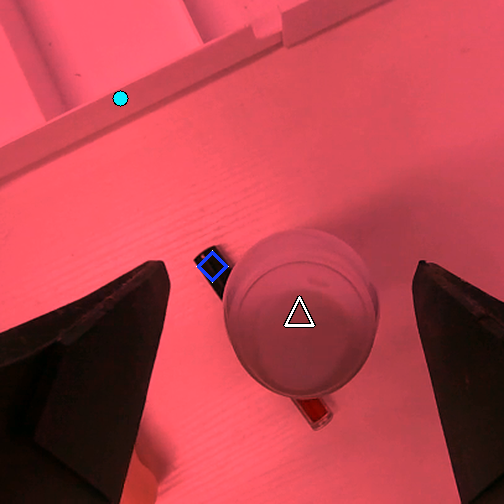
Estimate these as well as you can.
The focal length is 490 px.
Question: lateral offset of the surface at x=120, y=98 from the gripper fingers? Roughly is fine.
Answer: Left by 3 inches

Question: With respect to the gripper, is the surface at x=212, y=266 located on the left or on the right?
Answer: Left

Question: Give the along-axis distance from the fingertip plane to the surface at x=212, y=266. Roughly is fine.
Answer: 2 inches

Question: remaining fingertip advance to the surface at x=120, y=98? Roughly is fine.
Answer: 4 inches

